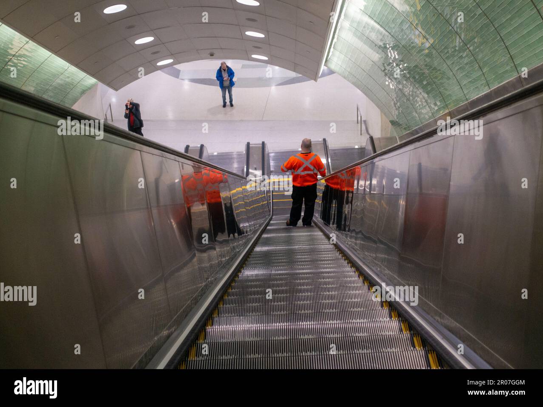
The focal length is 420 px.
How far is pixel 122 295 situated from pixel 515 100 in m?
2.00

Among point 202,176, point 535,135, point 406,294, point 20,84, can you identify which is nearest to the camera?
point 535,135

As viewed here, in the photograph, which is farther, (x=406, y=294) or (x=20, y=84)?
(x=20, y=84)

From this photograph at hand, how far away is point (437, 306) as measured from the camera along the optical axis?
8.74ft

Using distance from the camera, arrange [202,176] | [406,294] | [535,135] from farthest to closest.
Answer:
[202,176], [406,294], [535,135]

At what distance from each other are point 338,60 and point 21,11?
11.1m

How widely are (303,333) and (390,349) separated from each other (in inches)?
23.3

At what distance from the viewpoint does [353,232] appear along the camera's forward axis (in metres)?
6.08

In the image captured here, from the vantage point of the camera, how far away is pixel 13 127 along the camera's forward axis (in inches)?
54.4

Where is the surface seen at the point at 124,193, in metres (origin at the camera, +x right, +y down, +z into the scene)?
(-0.77, -0.05, 2.21)

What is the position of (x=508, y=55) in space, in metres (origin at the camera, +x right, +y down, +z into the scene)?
(4.01, -2.51, 7.13)

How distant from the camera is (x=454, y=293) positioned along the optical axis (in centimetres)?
242

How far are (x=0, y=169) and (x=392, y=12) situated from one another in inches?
434

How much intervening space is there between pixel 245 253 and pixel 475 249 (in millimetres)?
3689

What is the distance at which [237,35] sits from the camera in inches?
644

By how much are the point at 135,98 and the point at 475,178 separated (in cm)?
2538

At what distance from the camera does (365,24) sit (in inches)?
483

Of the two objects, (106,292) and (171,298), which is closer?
(106,292)

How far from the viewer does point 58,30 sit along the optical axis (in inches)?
494

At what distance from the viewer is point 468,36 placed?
319 inches

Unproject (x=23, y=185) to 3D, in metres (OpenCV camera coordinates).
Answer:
(-0.83, -0.06, 1.40)

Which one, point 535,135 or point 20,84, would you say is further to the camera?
point 20,84

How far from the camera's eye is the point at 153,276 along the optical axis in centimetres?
245
